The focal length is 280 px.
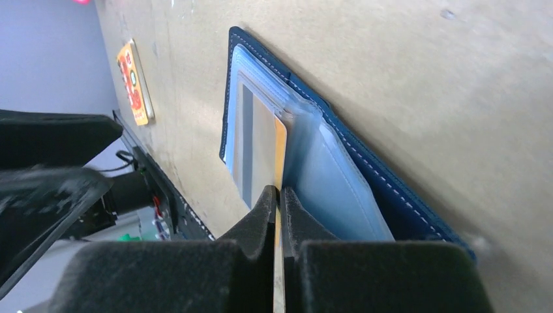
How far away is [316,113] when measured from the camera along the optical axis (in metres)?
0.12

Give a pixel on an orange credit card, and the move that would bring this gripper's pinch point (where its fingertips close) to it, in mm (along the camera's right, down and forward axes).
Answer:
[280, 149], offset (1, -21, -15)

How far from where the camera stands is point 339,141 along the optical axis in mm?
113

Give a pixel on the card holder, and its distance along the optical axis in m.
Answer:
[336,186], 0.117 m

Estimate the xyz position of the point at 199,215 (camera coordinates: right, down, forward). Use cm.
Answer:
(-9.7, 6.4, 33.3)

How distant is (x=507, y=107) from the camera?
0.07 meters

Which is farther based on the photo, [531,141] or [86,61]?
[86,61]

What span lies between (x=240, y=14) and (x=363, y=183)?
120mm

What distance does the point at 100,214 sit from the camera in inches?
15.56

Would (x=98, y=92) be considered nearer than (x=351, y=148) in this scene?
No

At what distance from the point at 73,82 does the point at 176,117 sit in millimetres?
427

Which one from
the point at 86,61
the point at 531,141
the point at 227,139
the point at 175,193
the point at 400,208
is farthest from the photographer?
the point at 86,61

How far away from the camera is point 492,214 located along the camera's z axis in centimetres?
8.4

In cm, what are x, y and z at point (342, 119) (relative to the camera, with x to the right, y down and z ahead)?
(2.6, -1.8, 12.1)

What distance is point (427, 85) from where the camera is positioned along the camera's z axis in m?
0.09

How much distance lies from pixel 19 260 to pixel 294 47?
6.12 inches

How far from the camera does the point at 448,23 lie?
80 mm

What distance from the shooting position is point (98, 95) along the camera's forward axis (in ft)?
2.00
